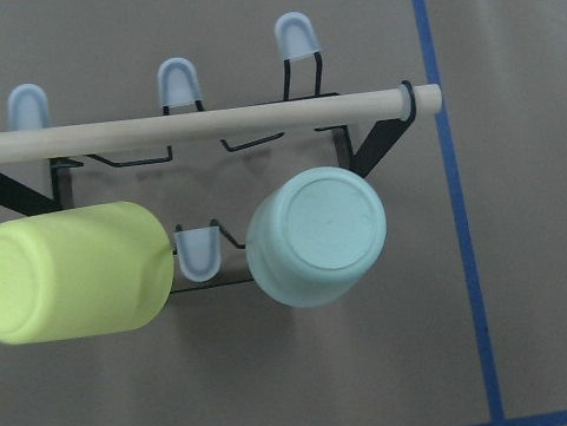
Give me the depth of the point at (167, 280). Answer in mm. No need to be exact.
311 millimetres

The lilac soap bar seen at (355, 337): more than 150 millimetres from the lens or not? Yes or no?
not in frame

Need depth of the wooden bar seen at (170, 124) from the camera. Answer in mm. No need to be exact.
245 millimetres

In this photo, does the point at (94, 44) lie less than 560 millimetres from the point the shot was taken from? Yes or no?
yes

